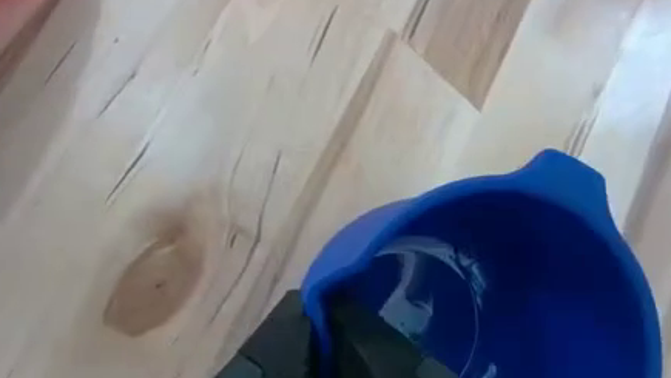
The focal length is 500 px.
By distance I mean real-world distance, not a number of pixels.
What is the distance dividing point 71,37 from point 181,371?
85 millimetres

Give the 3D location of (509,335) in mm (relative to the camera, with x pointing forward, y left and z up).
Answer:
(134, -45, -38)

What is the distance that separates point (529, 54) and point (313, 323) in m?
0.150

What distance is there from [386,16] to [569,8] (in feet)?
0.296

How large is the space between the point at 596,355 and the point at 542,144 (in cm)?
9.7

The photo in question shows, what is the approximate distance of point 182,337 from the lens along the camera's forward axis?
121mm

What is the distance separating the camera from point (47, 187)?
0.108m

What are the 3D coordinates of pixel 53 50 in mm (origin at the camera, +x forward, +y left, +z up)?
(111, 65, 32)

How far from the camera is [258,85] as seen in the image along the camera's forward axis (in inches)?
5.43

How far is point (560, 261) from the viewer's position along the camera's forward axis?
0.399 feet

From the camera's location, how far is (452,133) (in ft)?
0.572

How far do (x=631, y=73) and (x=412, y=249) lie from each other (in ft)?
0.512

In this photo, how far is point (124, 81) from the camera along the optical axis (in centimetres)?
11.9

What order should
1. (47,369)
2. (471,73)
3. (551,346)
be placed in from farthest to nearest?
(471,73)
(551,346)
(47,369)

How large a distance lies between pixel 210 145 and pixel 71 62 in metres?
0.038

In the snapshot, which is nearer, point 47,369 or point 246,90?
point 47,369

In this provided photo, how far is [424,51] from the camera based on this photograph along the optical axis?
17.0 cm

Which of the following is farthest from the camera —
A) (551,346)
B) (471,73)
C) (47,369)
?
(471,73)

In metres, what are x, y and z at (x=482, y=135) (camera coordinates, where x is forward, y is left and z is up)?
(0.182, -0.050, 0.018)

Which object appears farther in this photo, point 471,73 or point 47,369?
point 471,73

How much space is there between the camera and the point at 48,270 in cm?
10.6

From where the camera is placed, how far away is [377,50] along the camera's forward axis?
16.0cm
